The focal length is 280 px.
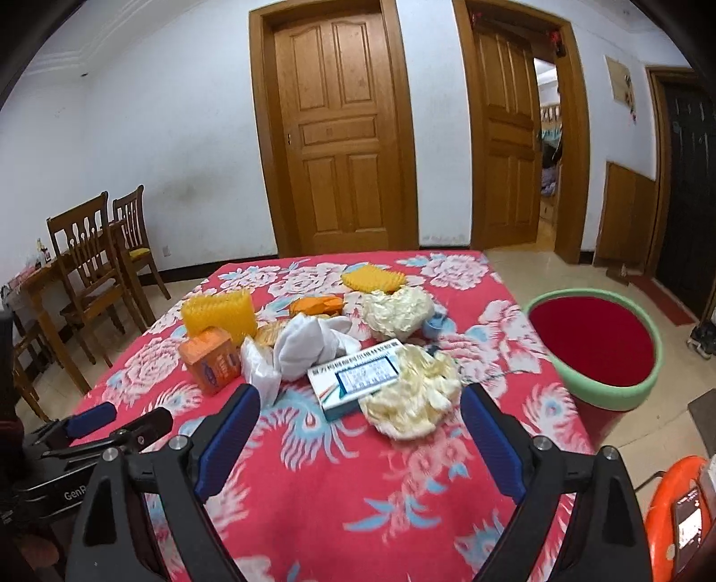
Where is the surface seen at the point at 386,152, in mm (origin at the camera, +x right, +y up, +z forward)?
(187, 1066, 1615)

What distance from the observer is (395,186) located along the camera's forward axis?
173.0 cm

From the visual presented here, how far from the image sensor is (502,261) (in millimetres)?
1763

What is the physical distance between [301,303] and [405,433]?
0.638 feet

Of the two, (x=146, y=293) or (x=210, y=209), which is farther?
(x=146, y=293)

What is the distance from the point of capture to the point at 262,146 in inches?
57.68

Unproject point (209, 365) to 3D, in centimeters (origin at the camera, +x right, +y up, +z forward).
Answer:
(-13.7, -5.0, 22.4)

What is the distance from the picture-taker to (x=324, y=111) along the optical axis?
4.905 feet

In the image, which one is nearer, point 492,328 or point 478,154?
point 492,328

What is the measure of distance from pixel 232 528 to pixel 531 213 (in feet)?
8.552

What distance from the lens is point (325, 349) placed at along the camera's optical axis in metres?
0.230

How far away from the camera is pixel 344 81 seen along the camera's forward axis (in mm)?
1364

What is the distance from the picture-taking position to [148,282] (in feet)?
6.929

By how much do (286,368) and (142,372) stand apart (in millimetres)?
219

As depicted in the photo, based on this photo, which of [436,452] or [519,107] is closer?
[436,452]

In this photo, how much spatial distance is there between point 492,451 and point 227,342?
9.18 inches

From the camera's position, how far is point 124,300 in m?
1.174
